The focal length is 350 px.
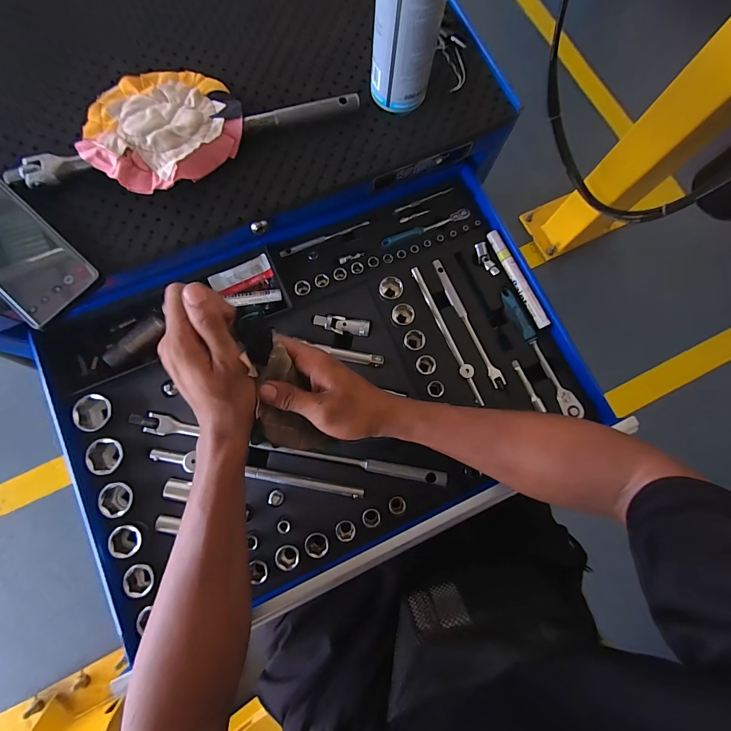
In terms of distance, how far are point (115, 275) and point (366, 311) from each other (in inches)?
10.67

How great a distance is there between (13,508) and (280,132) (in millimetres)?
1543

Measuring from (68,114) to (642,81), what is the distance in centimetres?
209.9

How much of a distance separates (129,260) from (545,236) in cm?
139.9

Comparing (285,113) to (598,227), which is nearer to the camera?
(285,113)

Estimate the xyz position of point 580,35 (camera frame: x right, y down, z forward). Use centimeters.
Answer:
(98.6, -151.2, 161.4)

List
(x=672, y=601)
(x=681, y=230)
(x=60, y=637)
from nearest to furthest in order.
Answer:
(x=672, y=601) < (x=60, y=637) < (x=681, y=230)

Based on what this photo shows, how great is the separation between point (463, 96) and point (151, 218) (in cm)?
36.6

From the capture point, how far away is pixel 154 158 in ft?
1.176

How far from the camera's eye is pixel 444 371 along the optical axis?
1.399 ft

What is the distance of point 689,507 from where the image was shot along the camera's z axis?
0.268 metres

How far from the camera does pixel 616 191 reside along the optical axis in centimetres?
98.6

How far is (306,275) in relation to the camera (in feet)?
1.443

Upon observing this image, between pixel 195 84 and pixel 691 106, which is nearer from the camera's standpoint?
pixel 195 84

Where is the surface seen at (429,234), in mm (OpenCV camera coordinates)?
(84, -171, 459)

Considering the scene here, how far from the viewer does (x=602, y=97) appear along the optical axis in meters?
1.308

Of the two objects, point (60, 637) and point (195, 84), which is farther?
point (60, 637)

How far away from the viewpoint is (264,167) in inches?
14.97

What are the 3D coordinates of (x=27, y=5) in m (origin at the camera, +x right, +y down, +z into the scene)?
(-0.392, -0.418, 0.408)

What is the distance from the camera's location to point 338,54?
41.9cm

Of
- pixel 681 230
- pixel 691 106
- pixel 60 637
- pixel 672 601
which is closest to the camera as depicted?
pixel 672 601

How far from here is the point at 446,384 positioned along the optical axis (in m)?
0.421

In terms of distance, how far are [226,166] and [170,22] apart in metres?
0.221
